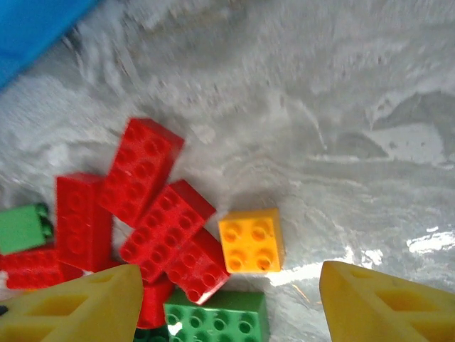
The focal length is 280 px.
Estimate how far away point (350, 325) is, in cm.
7.2
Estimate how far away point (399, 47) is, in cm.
13.1
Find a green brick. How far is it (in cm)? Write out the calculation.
Position in the image: (232, 316)
Endpoints: (166, 315), (266, 315)
Span in pixels = 266 - 166 = 100 px
True span ≈ 6.5 cm
Depth = focal length · true span / span in pixels = 280 · 6.5 / 100 = 18.2 cm
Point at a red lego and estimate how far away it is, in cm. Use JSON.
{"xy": [149, 149], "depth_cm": 16.3}
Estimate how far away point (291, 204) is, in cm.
16.1
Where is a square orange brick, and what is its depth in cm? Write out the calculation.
Position in the image: (252, 238)
Endpoints: (222, 244), (282, 239)
Span in pixels = √((282 - 222)² + (244 - 239)²) = 60 px
True span ≈ 3.4 cm
Depth = focal length · true span / span in pixels = 280 · 3.4 / 60 = 15.9 cm
